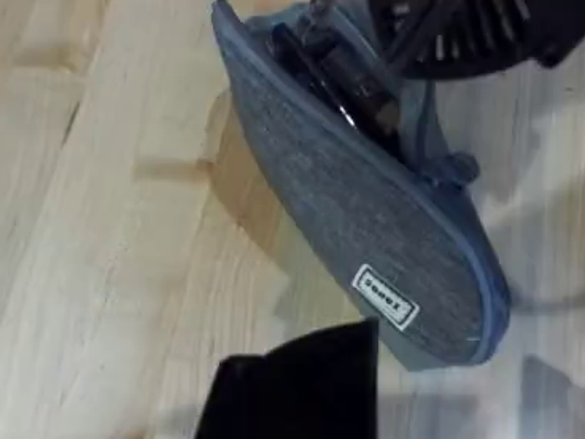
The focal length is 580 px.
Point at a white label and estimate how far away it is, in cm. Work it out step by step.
Pixel: (396, 307)
Edges: (356, 274), (411, 320)
Size in pixels = sqrt((411 - 356)^2 + (320 - 274)^2) = 72 px
Real size: about 3.7 cm
Distance = focal length * real size / size in pixels = 580 * 3.7 / 72 = 29.8 cm
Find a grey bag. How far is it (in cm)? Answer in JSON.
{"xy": [382, 213], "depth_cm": 27.0}
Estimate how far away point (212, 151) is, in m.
0.356
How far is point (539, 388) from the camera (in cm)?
33.4
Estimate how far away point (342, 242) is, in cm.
29.5
